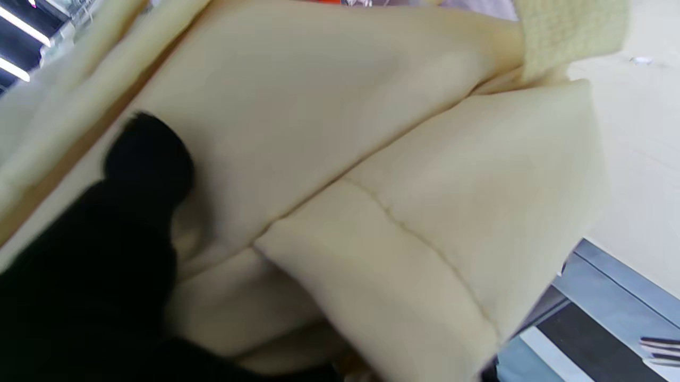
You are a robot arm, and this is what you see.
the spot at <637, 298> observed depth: 37.9 centimeters
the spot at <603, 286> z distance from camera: 39.9 centimeters
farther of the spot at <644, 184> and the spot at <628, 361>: the spot at <628, 361>
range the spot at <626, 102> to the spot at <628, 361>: 36.7 centimeters
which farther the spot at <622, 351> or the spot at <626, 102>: the spot at <622, 351>
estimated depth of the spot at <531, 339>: 41.7 centimeters
